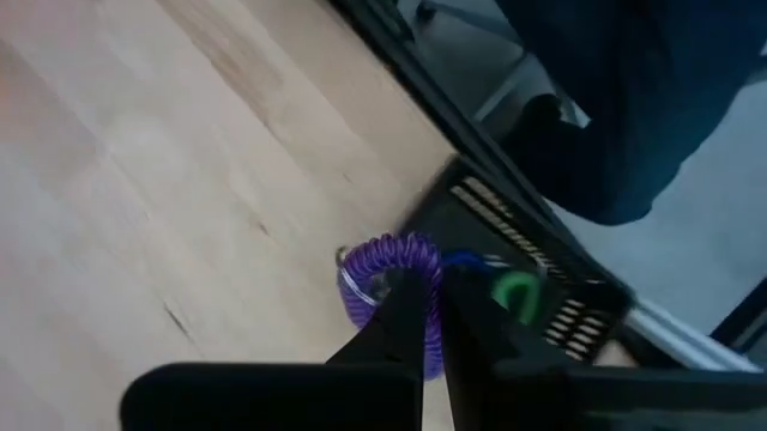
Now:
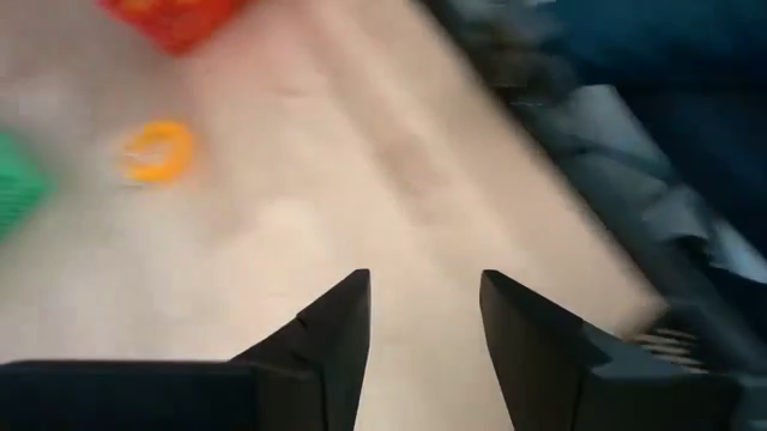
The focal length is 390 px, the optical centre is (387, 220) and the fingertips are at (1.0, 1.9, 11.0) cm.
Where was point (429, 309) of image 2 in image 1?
[294, 202]
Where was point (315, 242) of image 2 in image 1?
[172, 154]
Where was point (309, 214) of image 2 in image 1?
[157, 126]
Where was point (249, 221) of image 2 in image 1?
[97, 143]
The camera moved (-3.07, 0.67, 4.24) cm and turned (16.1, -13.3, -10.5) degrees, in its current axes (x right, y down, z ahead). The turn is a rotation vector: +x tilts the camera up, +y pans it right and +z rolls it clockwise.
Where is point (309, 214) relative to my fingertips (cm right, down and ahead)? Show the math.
Match in image 1: (157, 126)
Lens distortion: small, but the point shifts too little to triangulate reliably
Depth ~ 30.7 cm
Right of the camera = (x - centre x) * depth / focal length = (309 - 387) * 30.7 / 390 = -6.1 cm
Down from the camera = (y - centre y) * depth / focal length = (214 - 220) * 30.7 / 390 = -0.5 cm
Offset = (right, down, depth) - fingertips = (-6.1, -0.5, 30.7) - (1.0, 1.9, 11.0) = (-7.1, -2.4, 19.7) cm
Between the fingers? no
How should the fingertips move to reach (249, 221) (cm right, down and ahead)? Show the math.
Match in image 1: (97, 143)
Lens distortion: small, but the point shifts too little to triangulate reliably
Depth ~ 30.5 cm
Right of the camera = (x - centre x) * depth / focal length = (249 - 387) * 30.5 / 390 = -10.8 cm
Down from the camera = (y - centre y) * depth / focal length = (221 - 220) * 30.5 / 390 = 0.1 cm
Offset = (right, down, depth) - fingertips = (-10.8, 0.1, 30.5) - (1.0, 1.9, 11.0) = (-11.8, -1.8, 19.5) cm
Between the fingers? no
